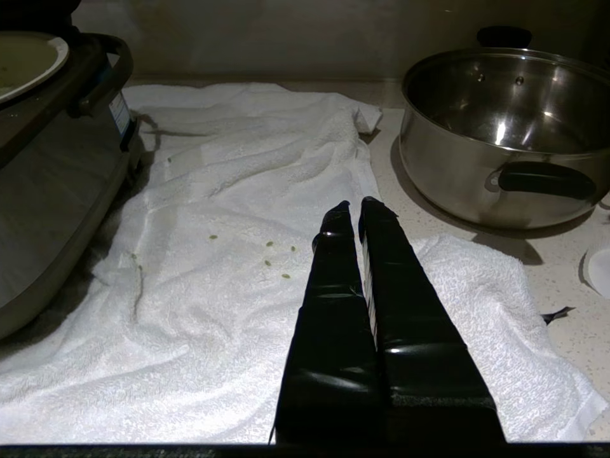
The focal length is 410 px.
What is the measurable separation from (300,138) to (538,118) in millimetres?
310

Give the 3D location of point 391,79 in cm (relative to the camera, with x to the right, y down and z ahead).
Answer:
(14.0, -23.9, 64.9)

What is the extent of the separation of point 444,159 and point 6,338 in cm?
43.3

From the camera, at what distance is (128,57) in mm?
460

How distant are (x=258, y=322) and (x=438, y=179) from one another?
23.4cm

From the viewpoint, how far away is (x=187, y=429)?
305 millimetres

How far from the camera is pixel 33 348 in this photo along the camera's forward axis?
362 mm

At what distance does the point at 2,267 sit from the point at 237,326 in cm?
18.1

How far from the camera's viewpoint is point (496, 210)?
15.91 inches

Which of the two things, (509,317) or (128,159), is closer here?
(509,317)

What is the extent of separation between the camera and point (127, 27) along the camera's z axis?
647 millimetres

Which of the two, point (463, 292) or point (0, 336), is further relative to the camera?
point (0, 336)

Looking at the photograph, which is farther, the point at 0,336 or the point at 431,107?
the point at 431,107

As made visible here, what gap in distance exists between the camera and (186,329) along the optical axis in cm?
36.3

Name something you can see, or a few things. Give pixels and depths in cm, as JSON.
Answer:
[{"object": "white towel", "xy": [225, 254], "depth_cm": 42.1}, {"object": "cooker", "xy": [16, 184], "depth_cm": 31.5}]

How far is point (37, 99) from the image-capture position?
348 millimetres

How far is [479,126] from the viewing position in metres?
0.531

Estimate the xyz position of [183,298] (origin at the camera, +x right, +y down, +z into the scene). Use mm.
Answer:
(-111, 64, 385)
